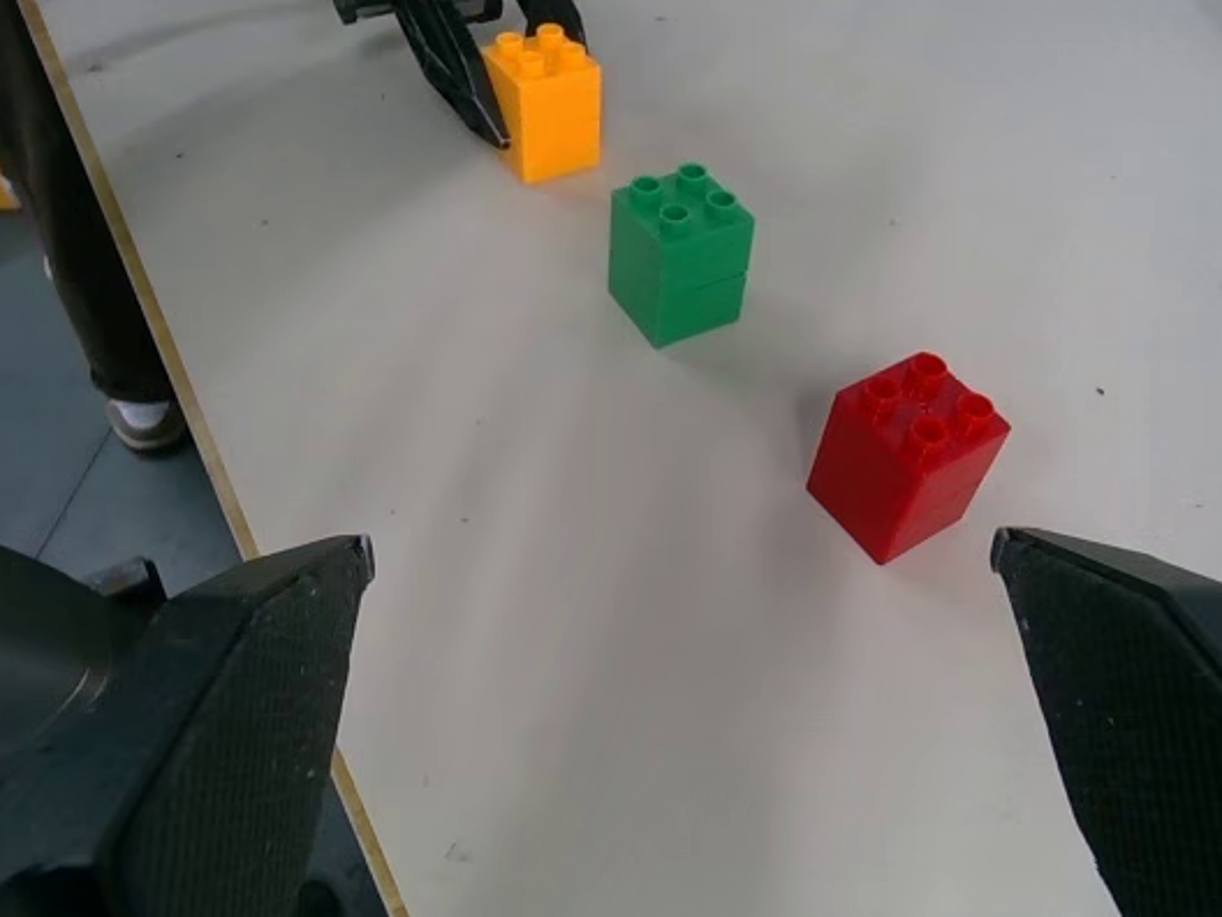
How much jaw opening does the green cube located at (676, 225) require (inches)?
1.7 inches
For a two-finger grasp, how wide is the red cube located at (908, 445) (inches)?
1.8 inches
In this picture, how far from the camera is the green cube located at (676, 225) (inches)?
9.9 inches
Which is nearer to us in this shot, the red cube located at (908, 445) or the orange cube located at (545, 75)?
The red cube
